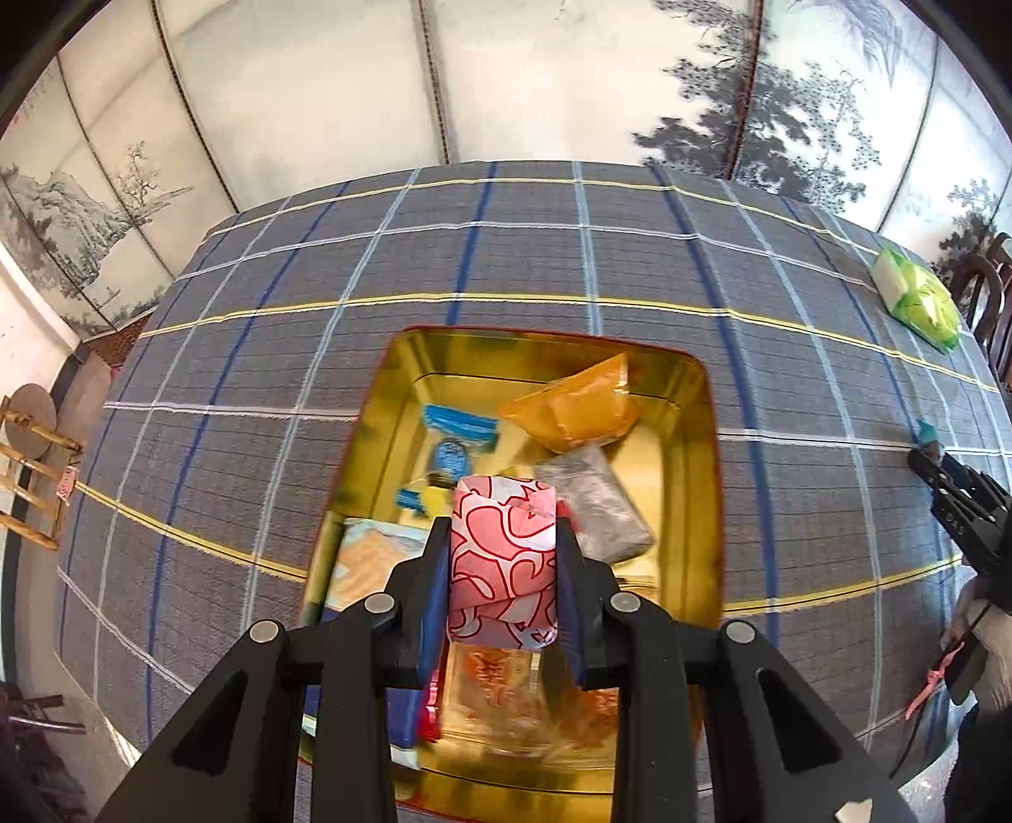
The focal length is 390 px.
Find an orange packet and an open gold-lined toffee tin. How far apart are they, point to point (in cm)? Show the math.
Orange packet: at (570, 415), depth: about 19.4 cm
Open gold-lined toffee tin: at (709, 444), depth: about 17.2 cm
Difference in the image plane: about 6.9 cm
Depth difference = 19.4 - 17.2 = 2.2 cm
Distance = sqrt(difference in the image plane^2 + depth difference^2) = sqrt(6.9^2 + 2.2^2) = 7.2 cm
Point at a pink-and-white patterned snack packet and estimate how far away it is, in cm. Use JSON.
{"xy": [503, 570], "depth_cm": 9.6}
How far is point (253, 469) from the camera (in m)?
0.232
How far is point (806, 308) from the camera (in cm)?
27.0
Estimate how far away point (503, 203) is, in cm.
36.0
